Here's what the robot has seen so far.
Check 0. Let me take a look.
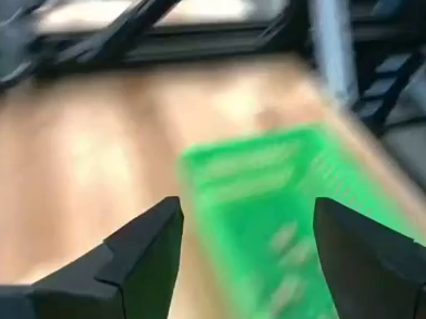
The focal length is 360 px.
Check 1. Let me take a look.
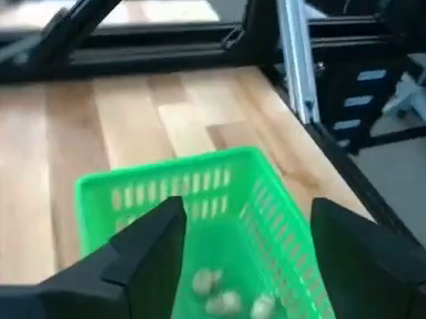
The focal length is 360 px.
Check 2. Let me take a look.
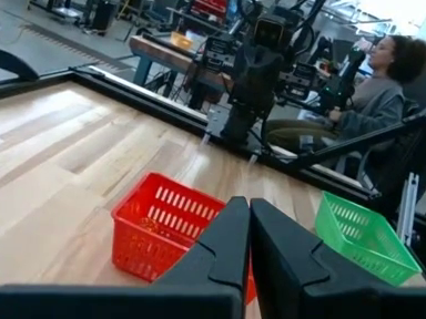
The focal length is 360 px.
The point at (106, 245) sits 36 centimetres from the camera.
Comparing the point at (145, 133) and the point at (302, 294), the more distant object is the point at (145, 133).
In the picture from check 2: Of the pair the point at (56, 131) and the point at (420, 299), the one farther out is the point at (56, 131).
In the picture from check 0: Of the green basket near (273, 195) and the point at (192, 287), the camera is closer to the point at (192, 287).
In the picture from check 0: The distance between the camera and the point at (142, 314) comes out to 7 centimetres.
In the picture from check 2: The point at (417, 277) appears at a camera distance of 57 centimetres.
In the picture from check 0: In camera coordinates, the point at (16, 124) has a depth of 31 centimetres.
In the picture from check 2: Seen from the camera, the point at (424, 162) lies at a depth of 72 centimetres.
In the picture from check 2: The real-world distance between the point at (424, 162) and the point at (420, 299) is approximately 80 centimetres.
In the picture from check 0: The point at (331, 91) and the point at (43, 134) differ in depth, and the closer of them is the point at (43, 134).
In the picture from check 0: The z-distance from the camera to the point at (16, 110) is 33 centimetres.
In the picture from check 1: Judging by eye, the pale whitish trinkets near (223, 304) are 21 centimetres from the camera.
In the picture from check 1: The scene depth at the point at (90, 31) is 33 centimetres.
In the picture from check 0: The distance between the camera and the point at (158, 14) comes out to 35 centimetres.
